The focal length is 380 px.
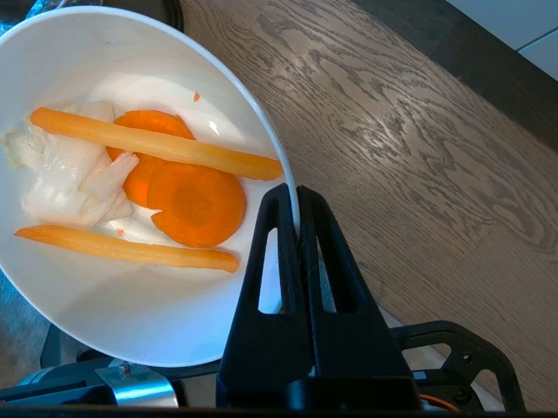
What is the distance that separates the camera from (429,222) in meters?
0.739

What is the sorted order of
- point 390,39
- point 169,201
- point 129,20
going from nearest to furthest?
point 129,20 → point 169,201 → point 390,39

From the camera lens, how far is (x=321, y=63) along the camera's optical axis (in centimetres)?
72.0

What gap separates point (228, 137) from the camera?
0.145m

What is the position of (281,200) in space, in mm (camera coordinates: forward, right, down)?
(112, 1, -3)

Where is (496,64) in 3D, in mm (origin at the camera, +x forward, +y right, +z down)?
(684, 392, -260)

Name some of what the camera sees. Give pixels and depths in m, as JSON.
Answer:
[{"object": "scraps", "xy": [146, 173], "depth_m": 0.148}, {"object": "dish", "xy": [82, 302], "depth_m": 0.149}]

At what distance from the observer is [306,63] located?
2.372ft

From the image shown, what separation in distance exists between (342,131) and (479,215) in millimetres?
307

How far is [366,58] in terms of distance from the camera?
2.325 ft

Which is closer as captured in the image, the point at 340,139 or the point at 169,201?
the point at 169,201

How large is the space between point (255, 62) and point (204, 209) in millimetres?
652

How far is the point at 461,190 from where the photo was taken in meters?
0.724

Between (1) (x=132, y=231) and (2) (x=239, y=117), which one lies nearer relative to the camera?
(2) (x=239, y=117)

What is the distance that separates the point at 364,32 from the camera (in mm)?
703

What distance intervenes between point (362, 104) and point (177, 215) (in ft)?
2.093

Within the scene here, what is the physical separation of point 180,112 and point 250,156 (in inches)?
1.36

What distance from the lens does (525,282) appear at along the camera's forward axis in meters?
0.735
